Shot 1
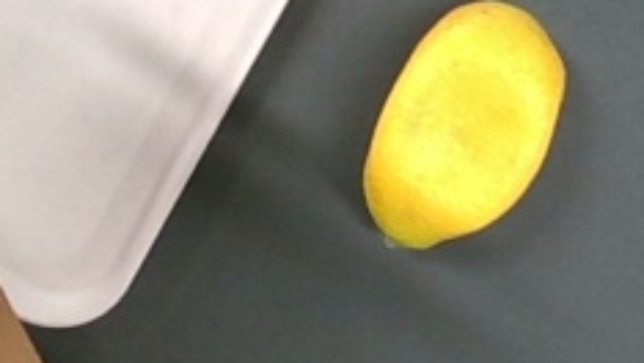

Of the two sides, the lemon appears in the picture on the right.
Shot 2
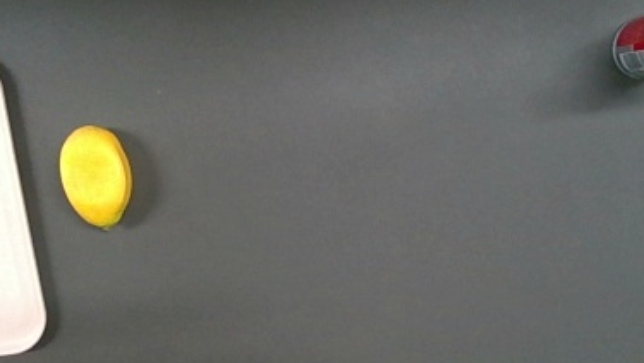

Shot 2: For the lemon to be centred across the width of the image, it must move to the right.
